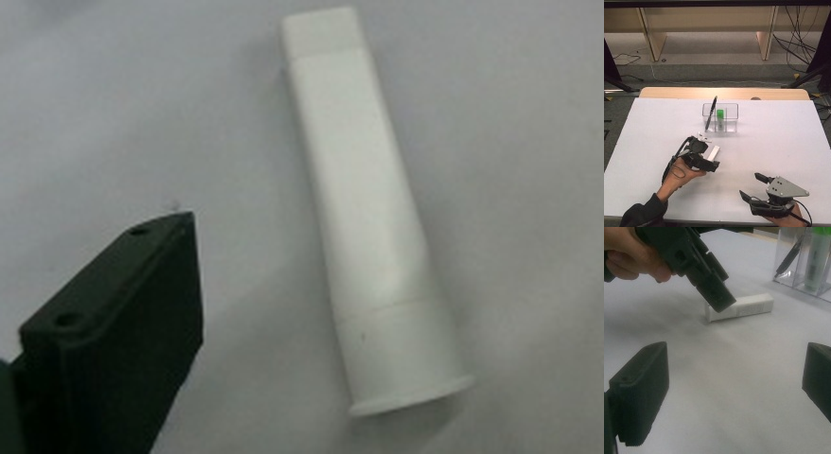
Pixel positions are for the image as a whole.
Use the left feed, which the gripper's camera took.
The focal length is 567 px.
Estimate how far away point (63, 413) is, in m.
0.06
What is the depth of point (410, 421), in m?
0.13
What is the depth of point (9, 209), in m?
0.13
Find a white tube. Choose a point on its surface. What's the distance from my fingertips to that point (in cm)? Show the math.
Where the fingertips would meet: pixel (409, 241), depth: about 11.4 cm
White tube: pixel (373, 218), depth: about 11.6 cm
Forward = object depth - fingertip depth = 11.6 - 11.4 = 0.2 cm
Right of the fingertips: about -0.7 cm
Down from the fingertips: about -0.5 cm
Distance = sqrt(forward^2 + right^2 + down^2) = sqrt(0.2^2 + (-0.7)^2 + (-0.5)^2) = 0.9 cm
